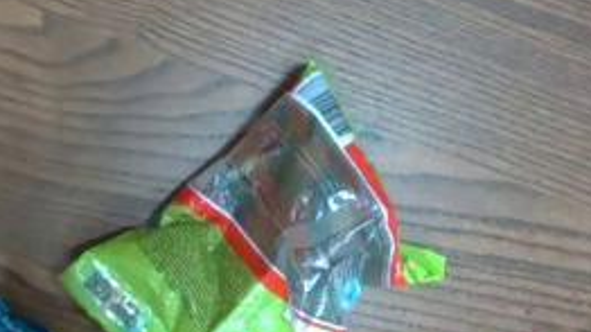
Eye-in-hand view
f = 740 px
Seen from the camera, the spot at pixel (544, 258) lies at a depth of 41.7 cm.
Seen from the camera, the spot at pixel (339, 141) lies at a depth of 35.5 cm.
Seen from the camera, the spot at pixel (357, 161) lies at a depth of 35.4 cm.
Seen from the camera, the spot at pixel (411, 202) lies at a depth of 40.2 cm.
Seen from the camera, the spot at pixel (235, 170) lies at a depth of 36.0 cm.
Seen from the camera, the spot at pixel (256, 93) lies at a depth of 38.6 cm.
